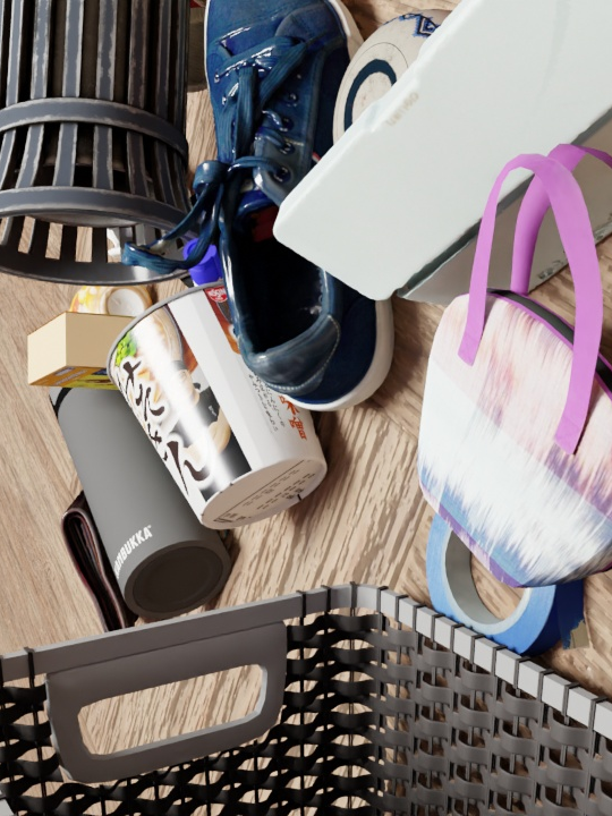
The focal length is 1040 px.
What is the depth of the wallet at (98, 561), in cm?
86.3
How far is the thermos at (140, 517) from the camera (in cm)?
83.7
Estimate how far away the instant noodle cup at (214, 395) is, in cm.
67.0
